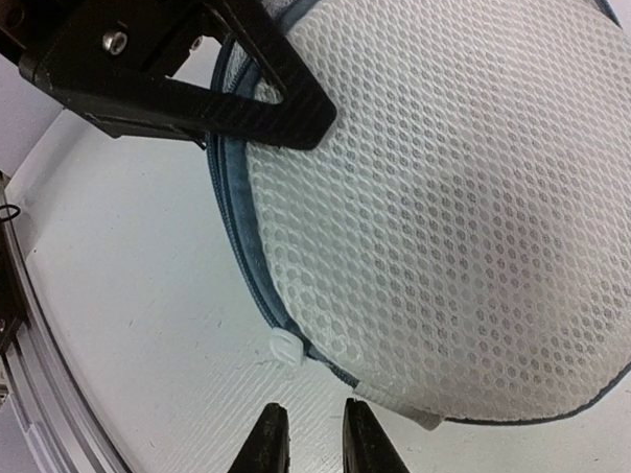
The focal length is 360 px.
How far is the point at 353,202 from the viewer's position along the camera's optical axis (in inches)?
3.67

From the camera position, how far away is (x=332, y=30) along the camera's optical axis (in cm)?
9.9

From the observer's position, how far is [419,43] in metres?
0.101

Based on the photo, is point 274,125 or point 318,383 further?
point 318,383

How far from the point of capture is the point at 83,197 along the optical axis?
1.053ft

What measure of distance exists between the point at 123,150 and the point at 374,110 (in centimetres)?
31.6

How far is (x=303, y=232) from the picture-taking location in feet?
0.300

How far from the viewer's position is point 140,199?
29.1 cm

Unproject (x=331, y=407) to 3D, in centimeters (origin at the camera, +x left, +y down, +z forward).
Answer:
(-0.9, 9.7, 18.8)

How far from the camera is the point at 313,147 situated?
10.1cm

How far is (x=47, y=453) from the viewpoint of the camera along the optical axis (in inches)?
8.15

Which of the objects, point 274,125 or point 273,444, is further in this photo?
point 274,125

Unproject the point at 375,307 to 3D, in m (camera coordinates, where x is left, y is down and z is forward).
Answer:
(-0.015, 0.017, 0.085)

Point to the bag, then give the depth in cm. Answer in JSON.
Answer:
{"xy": [458, 216], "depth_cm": 9.2}

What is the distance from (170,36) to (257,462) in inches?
4.77

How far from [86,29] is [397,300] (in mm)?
108

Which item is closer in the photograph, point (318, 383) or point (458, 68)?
point (458, 68)

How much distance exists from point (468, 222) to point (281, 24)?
0.269 ft
